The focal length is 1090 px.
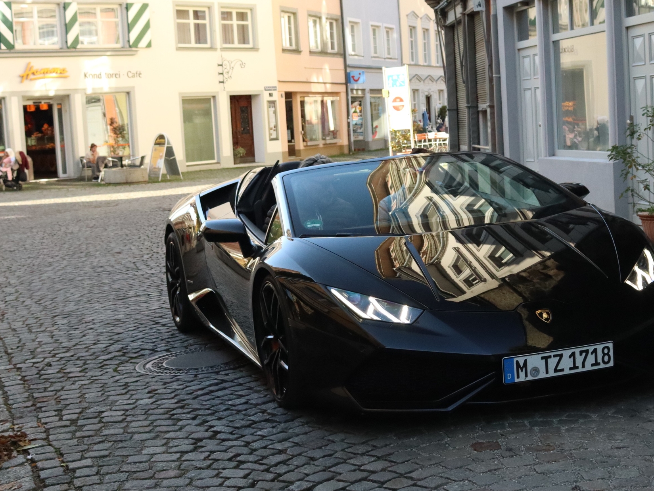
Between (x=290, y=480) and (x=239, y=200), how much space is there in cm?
310

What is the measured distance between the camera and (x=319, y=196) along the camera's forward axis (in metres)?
6.25

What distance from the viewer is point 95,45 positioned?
38496 mm

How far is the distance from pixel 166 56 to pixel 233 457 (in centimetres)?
3657

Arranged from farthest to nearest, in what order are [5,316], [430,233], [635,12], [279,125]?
[279,125] → [635,12] → [5,316] → [430,233]

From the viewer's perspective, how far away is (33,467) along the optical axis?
5043mm

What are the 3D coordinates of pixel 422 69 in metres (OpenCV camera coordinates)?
(5.30, -9.76, 60.29)

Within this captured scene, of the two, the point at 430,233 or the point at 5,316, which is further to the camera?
the point at 5,316

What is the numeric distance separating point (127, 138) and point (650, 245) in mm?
35335

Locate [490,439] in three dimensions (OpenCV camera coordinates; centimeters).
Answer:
(71, 85, 472)

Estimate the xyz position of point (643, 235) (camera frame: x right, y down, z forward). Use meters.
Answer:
(1.68, -0.05, 5.71)

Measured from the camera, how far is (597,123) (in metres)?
14.5

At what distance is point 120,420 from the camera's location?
583 cm

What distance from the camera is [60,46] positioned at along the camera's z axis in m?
37.8

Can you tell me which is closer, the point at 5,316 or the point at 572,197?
the point at 572,197

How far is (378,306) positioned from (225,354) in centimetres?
266

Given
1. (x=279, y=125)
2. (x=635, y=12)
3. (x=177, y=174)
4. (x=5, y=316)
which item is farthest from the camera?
(x=279, y=125)

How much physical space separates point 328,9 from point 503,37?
106 feet

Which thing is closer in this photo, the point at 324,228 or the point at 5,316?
the point at 324,228

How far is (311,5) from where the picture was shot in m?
47.1

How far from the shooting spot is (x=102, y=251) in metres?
14.5

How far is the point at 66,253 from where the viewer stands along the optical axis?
1467 cm

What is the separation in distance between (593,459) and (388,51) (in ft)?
171
